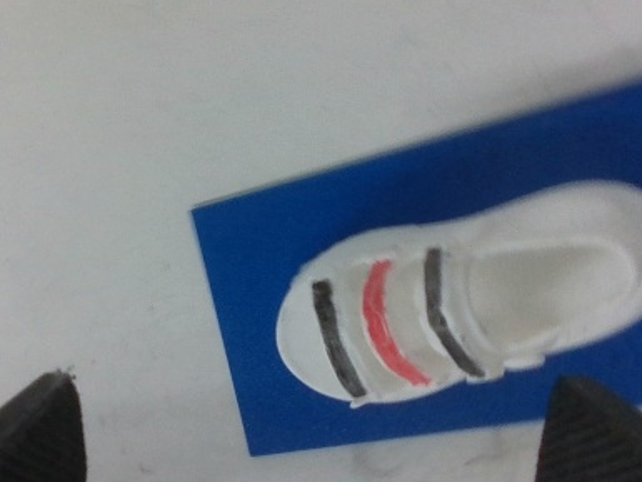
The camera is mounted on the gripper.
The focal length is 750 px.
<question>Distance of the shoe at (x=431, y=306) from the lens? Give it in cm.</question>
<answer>22.1</answer>
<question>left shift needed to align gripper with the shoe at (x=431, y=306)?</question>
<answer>nope</answer>
